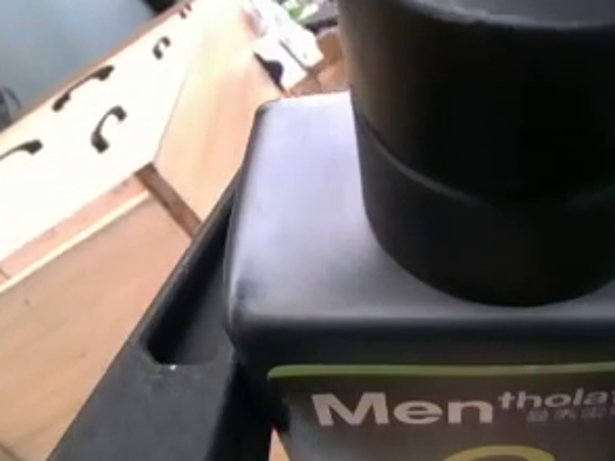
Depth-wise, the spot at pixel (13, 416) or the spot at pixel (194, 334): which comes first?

spot at pixel (194, 334)

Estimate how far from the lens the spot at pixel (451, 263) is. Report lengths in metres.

0.069

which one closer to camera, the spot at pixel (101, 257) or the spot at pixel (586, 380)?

spot at pixel (586, 380)

